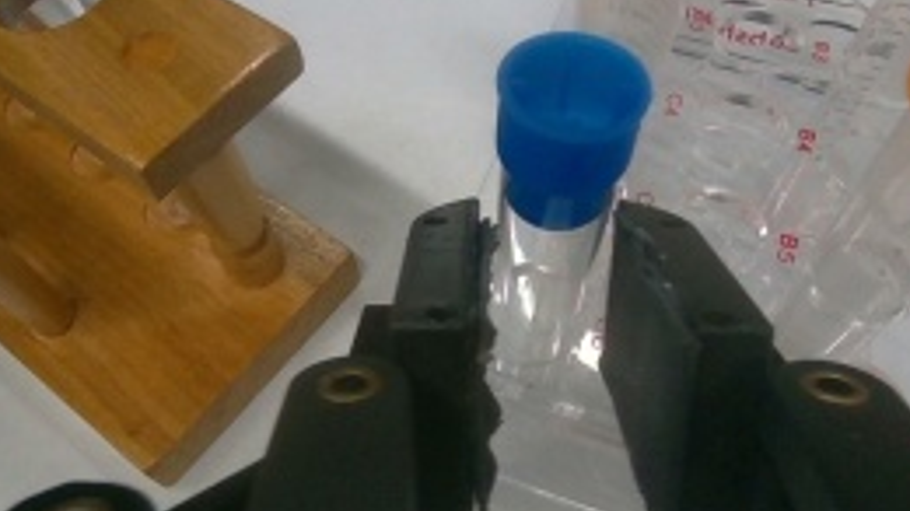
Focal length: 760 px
* **the blue cap @ 572,78 max extent:** 0.7 in
* **the blue cap @ 572,78 width estimate:** 0.5 in
